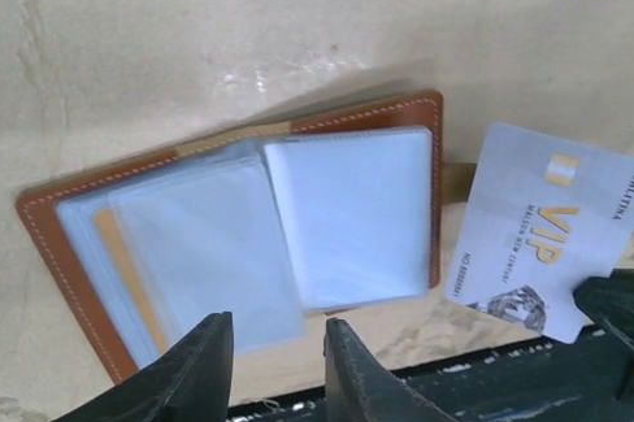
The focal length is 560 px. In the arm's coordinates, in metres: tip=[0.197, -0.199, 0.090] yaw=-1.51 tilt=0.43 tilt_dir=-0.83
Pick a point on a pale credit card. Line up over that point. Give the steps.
Pale credit card: at (560, 191)
Where the gripper would land: (218, 200)
Gap right in the image: about 0.102 m
Gap up in the image: about 0.015 m
Image right, in the arm's axes = (cos(yaw), sin(yaw)) = (cos(-1.51), sin(-1.51)) = (0.061, -0.998)
Image up, in the arm's axes = (-sin(yaw), cos(yaw)) = (0.998, 0.061)
Move = gap right * image right + gap up * image up = 0.102 * (0.061, -0.998) + 0.015 * (0.998, 0.061) = (0.021, -0.101) m
New position = tip + move = (0.197, -0.199) + (0.021, -0.101) = (0.218, -0.300) m
Distance to move = sqrt(0.021^2 + (-0.101)^2) = 0.103 m
Lined up already (within 0.02 m)? 0.103 >= 0.02, so no
